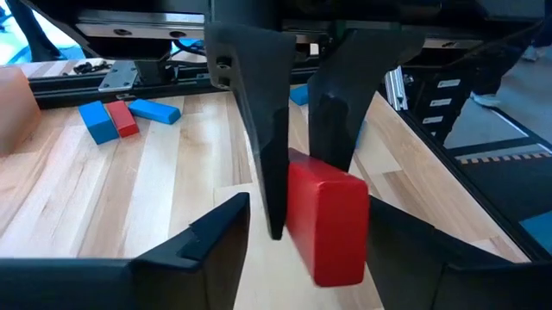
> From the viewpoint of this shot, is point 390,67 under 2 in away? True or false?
false
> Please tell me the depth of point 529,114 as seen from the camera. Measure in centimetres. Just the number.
176.3
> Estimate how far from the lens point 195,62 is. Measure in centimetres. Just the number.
48.1
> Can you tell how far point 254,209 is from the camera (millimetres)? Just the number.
287
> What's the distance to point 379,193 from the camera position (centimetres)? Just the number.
30.3
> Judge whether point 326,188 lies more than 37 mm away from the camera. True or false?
true
